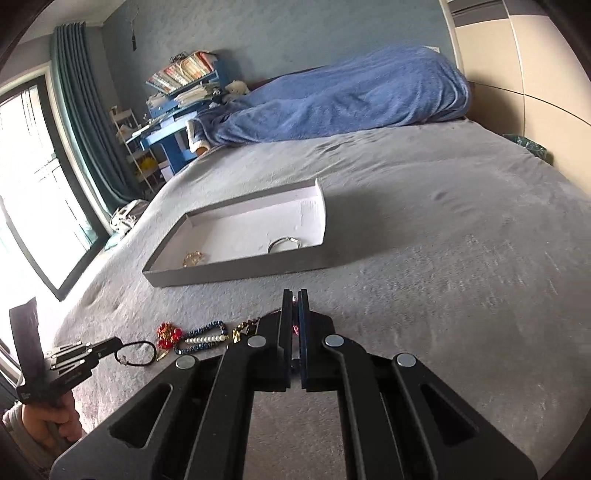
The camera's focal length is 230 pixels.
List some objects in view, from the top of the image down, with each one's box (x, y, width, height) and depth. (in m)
- blue blanket: [194, 47, 276, 99], 0.734 m
- blue desk: [140, 110, 60, 64], 1.825 m
- shallow white box: [143, 180, 186, 107], 0.361 m
- gold bracelet: [182, 251, 21, 16], 0.356 m
- blue beaded bracelet: [174, 320, 54, 35], 0.233 m

